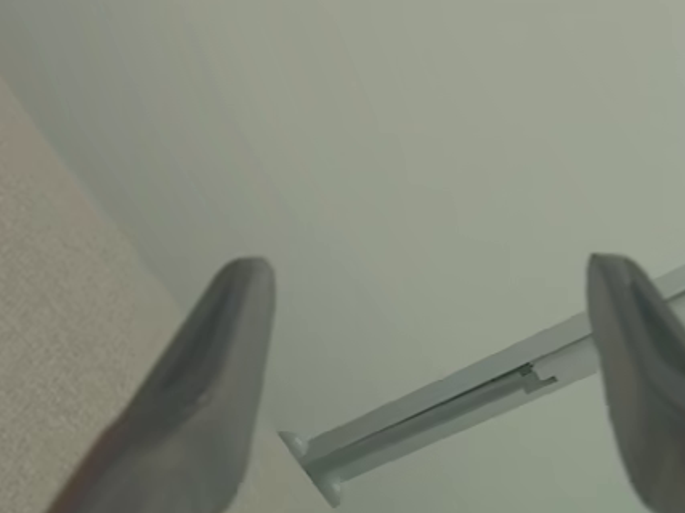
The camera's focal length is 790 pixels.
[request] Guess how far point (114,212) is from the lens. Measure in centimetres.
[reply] approximately 69.4 centimetres
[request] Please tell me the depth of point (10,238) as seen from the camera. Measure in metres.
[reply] approximately 0.331 metres
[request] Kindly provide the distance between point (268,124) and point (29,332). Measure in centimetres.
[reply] approximately 37.4 centimetres
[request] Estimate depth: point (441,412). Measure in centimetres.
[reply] approximately 78.6 centimetres
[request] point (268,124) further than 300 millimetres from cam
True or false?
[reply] true
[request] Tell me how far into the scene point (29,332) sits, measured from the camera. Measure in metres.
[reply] approximately 0.314 metres
